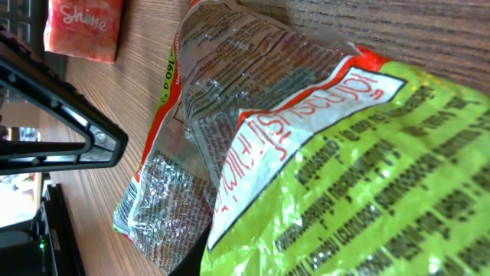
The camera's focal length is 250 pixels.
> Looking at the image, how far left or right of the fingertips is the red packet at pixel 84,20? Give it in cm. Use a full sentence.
I need to move sideways to line up with the red packet at pixel 84,20, and the move is 13 cm left.
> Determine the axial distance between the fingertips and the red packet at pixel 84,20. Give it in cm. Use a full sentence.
The approach-axis offset between the TCP and the red packet at pixel 84,20 is 15 cm.
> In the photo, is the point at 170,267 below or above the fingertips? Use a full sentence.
In the photo, the point at 170,267 is below the fingertips.
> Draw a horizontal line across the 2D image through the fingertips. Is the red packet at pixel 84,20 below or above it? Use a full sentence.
The red packet at pixel 84,20 appears above the fingertips in the 2D image.
